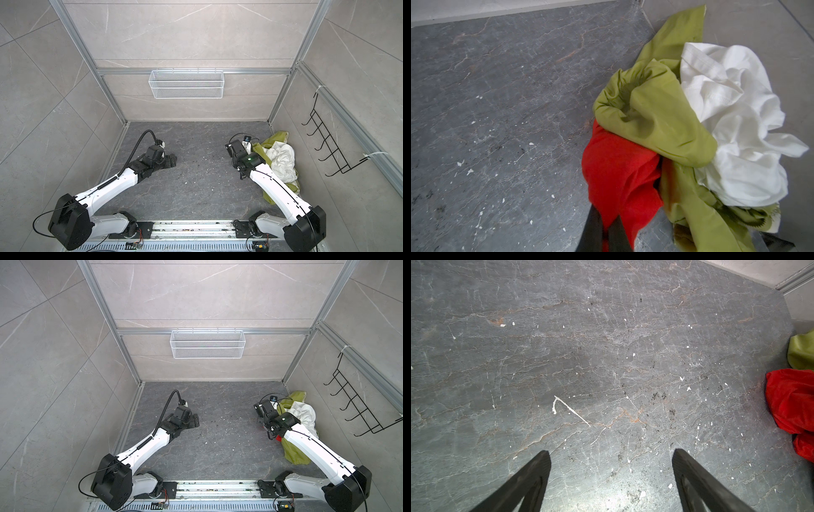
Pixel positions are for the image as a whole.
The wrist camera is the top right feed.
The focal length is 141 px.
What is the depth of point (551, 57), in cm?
35.2
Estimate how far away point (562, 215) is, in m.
0.259
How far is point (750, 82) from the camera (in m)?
0.211
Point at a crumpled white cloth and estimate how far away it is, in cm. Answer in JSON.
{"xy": [733, 122], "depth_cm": 17.8}
